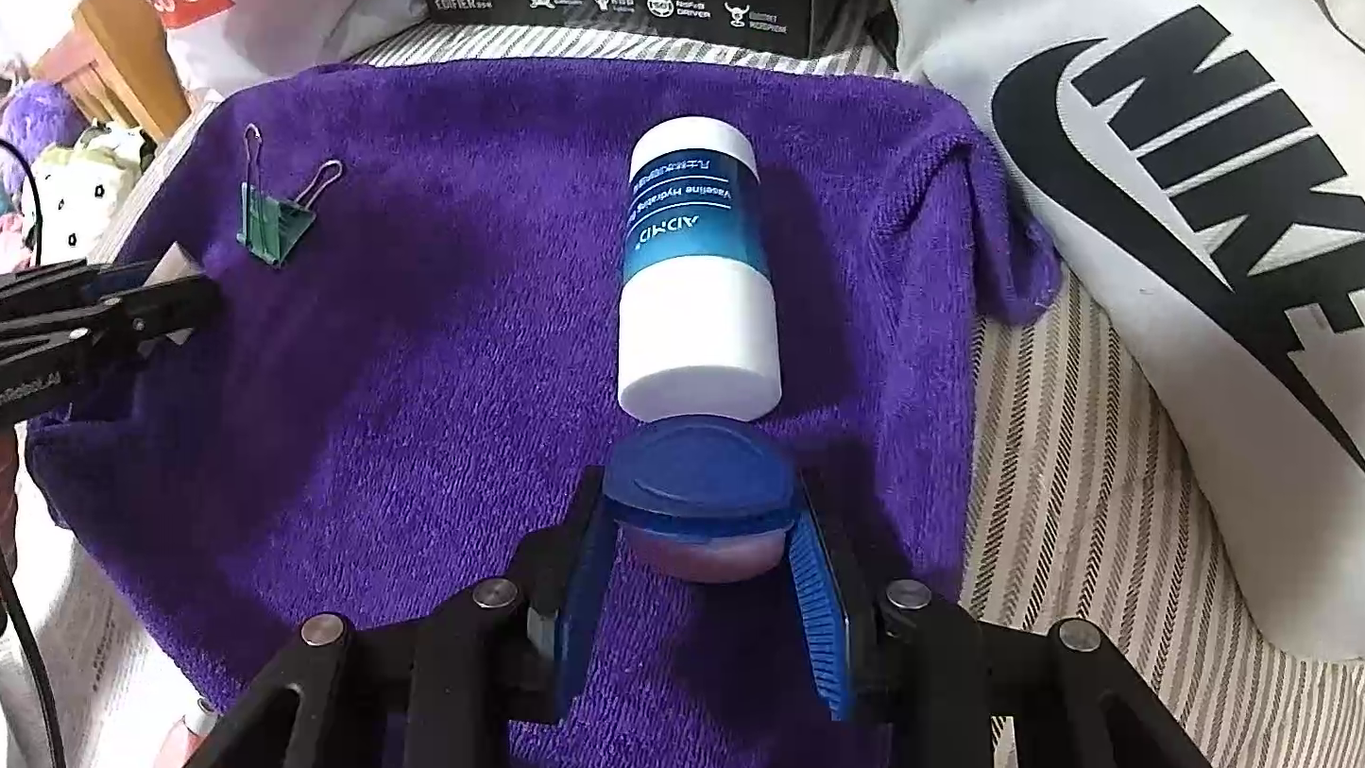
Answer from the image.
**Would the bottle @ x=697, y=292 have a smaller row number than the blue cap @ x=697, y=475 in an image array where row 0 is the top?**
yes

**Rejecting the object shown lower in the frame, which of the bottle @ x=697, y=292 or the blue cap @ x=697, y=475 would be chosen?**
the bottle

